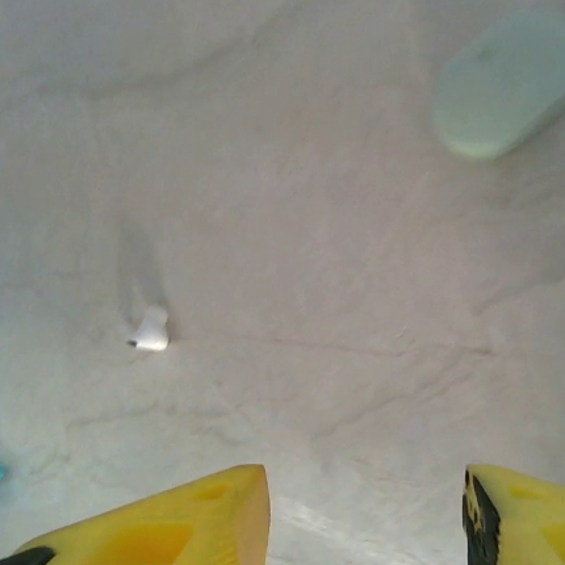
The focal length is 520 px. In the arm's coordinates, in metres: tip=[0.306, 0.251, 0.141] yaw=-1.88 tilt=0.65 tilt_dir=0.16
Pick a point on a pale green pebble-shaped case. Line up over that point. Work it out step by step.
Pale green pebble-shaped case: at (515, 78)
Spot straight below the gripper: (464, 415)
Error right in the picture ≈ 0.027 m
Error up in the picture ≈ 0.124 m
Picture right, in the arm's axes = (cos(yaw), sin(yaw)) = (cos(-1.88), sin(-1.88)) = (-0.304, -0.953)
Picture up, in the arm's axes = (-sin(yaw), cos(yaw)) = (0.953, -0.304)
Move = error right * picture right + error up * picture up = 0.027 * (-0.304, -0.953) + 0.124 * (0.953, -0.304) = (0.110, -0.063) m
New position = tip + move = (0.306, 0.251) + (0.110, -0.063) = (0.416, 0.188) m
Length of the move = sqrt(0.110^2 + (-0.063)^2) = 0.127 m
Lined up before the move (within 0.02 m)? 0.127 >= 0.02, so no
